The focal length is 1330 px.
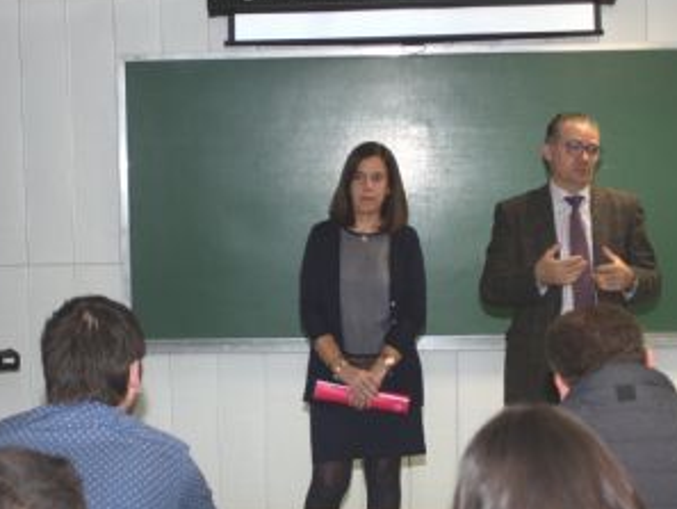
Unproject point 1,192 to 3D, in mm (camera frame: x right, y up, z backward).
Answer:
(-1547, 283, -6048)

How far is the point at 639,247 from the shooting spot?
16.6 ft

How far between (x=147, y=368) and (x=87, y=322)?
3.31 m

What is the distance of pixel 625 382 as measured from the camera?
8.34ft

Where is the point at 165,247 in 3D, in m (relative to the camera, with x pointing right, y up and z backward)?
(-0.78, 0.03, -5.95)

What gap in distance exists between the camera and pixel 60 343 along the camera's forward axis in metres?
2.75

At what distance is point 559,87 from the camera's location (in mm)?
5864

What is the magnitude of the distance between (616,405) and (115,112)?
12.8ft

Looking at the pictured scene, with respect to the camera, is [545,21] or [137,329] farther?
[545,21]

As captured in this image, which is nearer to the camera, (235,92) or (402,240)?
(402,240)

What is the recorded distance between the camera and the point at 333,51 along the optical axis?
5848 mm

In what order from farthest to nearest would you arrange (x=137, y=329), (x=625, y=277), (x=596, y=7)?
(x=596, y=7)
(x=625, y=277)
(x=137, y=329)

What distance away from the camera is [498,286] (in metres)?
5.03

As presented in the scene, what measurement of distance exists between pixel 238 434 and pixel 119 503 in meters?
3.61

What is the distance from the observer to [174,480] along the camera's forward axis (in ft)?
8.36

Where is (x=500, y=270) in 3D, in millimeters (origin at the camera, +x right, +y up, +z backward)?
(608, -61, -5051)

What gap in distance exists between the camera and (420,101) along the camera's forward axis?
5882mm

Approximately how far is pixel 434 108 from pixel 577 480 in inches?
180

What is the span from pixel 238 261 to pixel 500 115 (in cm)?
132

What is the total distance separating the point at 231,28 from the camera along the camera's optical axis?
19.2ft

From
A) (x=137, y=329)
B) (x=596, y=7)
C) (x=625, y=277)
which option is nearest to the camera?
(x=137, y=329)

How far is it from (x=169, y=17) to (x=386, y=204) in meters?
1.58

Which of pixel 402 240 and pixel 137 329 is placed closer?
pixel 137 329
